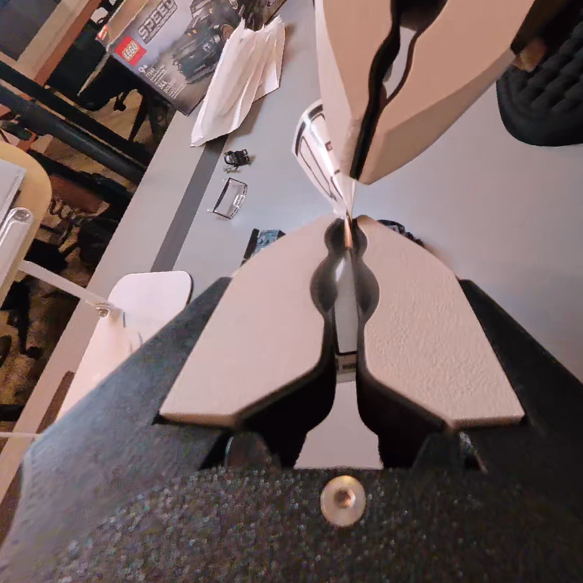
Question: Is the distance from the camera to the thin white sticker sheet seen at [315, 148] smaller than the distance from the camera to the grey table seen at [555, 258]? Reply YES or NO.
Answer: YES

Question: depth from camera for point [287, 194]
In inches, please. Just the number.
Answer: 15.7

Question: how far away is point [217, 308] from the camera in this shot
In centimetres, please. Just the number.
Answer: 9.0

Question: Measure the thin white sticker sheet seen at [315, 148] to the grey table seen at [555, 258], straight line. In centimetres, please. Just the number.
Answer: 18.1

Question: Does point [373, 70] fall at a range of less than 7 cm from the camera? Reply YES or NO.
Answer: NO

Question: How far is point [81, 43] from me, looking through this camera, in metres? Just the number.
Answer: 1.846

